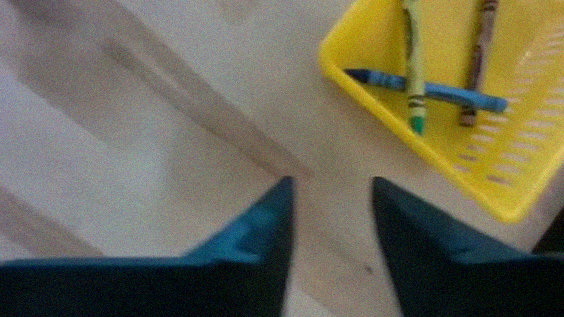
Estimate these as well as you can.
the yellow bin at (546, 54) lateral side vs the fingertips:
right
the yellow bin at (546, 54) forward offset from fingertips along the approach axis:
9.1 centimetres
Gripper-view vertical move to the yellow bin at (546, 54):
up
